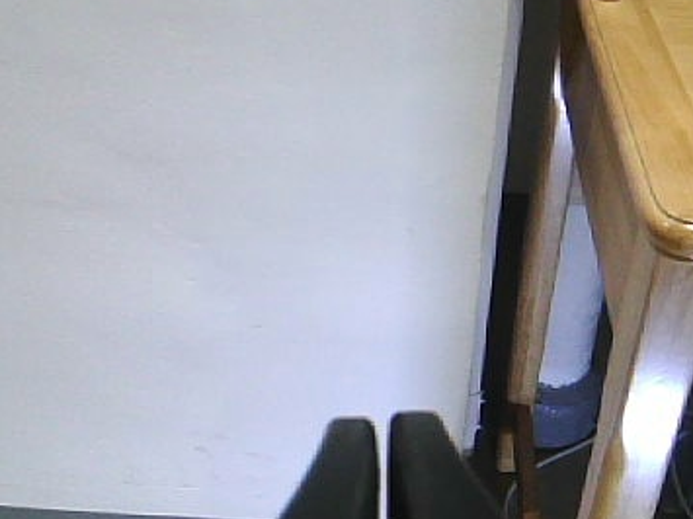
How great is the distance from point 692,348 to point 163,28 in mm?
461

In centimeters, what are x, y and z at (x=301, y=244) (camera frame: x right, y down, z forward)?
(-4.0, -1.3, 87.2)

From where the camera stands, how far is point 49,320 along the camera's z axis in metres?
0.95

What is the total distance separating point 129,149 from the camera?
0.83 metres

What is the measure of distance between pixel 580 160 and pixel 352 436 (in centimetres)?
64.3

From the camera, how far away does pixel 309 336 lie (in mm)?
937

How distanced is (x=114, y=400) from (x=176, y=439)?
80 millimetres

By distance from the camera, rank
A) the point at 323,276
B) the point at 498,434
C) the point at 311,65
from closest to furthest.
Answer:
the point at 311,65
the point at 323,276
the point at 498,434

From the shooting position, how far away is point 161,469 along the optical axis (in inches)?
42.06

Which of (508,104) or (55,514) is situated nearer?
(508,104)

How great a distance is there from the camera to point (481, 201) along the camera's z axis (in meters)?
0.83

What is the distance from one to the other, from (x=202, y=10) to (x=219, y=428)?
462mm

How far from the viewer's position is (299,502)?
0.312 feet

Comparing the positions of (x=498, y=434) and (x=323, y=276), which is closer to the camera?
(x=323, y=276)

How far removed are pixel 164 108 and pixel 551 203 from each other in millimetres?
447

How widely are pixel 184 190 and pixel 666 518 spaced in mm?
795

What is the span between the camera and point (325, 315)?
0.92 m

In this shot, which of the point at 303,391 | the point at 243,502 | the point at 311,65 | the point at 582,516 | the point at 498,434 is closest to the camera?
the point at 582,516

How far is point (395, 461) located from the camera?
104 mm

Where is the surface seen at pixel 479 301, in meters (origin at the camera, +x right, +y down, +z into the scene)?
(0.124, 0.040, 0.901)

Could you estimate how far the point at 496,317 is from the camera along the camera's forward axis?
120.2 cm

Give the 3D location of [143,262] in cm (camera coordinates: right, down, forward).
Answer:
(-18.6, 0.3, 89.8)

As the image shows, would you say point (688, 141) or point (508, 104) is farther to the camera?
point (508, 104)
